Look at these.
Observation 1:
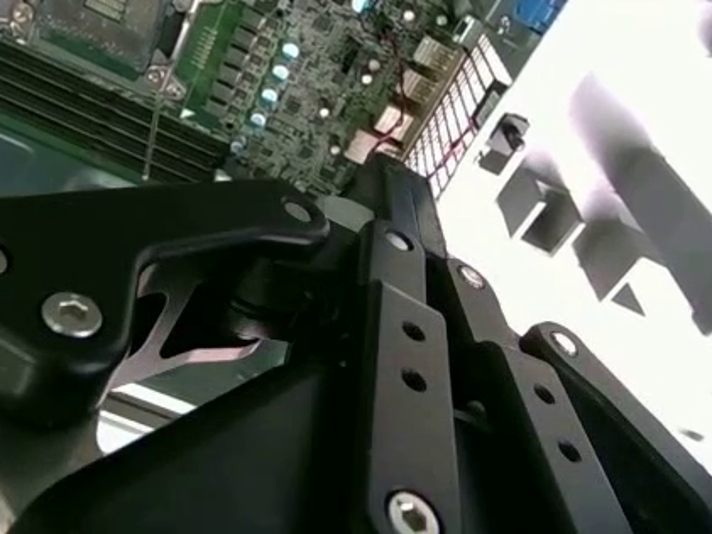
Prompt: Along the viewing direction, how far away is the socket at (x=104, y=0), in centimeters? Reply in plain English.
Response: The socket at (x=104, y=0) sits about 31.9 cm away.

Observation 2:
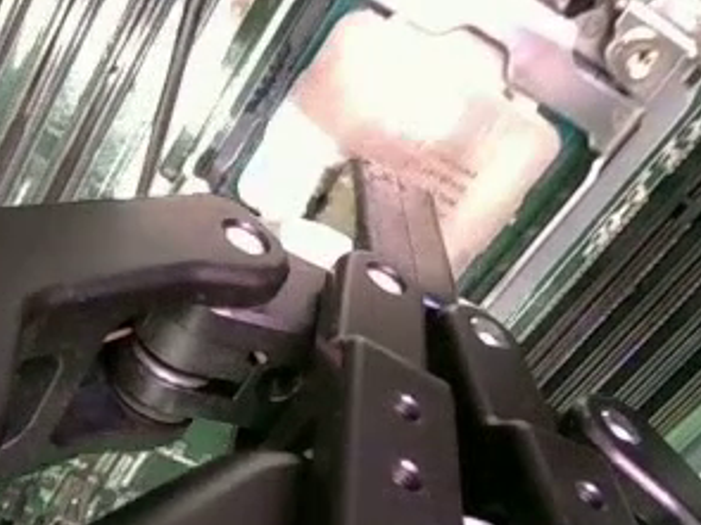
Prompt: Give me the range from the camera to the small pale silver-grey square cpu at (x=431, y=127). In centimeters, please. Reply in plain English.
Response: Roughly 15.5 cm.

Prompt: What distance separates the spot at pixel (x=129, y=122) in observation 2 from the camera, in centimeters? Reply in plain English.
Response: That's 16.0 cm.

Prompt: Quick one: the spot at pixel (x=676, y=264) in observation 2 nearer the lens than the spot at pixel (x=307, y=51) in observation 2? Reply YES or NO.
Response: NO.

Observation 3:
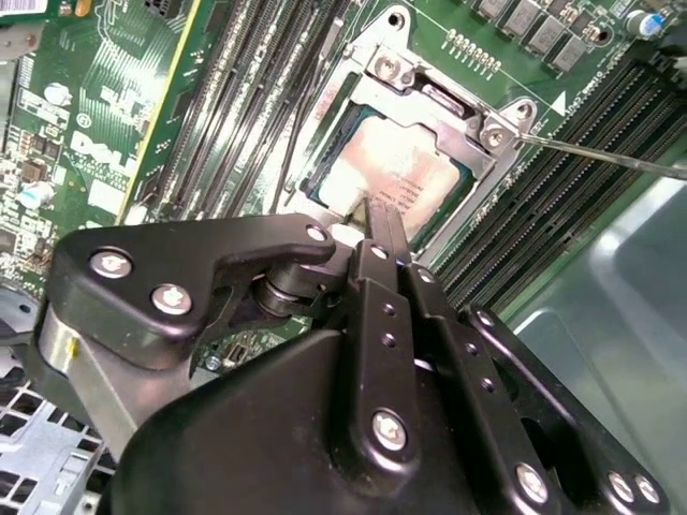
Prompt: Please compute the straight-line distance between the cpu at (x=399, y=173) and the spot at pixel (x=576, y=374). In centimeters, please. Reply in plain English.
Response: Estimated: 10.3 cm.

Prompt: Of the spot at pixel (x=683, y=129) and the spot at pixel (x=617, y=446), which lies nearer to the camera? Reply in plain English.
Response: That's the spot at pixel (x=617, y=446).

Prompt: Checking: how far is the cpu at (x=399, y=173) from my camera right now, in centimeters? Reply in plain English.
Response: The depth is 16.0 cm.

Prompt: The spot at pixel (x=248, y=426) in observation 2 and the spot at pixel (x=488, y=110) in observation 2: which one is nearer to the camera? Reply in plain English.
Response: The closer one is the spot at pixel (x=248, y=426) in observation 2.

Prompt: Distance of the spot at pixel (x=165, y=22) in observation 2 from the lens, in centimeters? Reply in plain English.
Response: Roughly 15.1 cm from the viewpoint.

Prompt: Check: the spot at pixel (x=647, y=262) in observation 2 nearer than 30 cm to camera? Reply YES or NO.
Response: YES.

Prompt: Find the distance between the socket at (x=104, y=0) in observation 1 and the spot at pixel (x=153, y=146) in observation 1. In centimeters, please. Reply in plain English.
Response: Roughly 7.8 cm in a straight line.

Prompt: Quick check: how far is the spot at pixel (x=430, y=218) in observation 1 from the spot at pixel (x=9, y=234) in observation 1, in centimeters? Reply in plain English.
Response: Approximately 8.8 cm.

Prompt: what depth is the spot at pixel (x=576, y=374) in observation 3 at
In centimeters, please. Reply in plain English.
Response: Roughly 16.1 cm.

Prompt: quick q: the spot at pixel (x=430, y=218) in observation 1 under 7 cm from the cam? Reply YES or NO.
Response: NO.

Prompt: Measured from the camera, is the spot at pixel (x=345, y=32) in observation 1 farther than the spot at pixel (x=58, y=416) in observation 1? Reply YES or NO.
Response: YES.

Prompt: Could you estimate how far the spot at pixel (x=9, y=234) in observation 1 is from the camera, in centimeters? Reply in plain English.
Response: That's 8.2 cm.

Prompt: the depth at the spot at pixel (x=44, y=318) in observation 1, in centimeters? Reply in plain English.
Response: 7.4 cm from the camera.

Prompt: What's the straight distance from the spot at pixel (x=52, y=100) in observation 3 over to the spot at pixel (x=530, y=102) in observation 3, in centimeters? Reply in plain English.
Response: Somewhere around 17.4 cm.

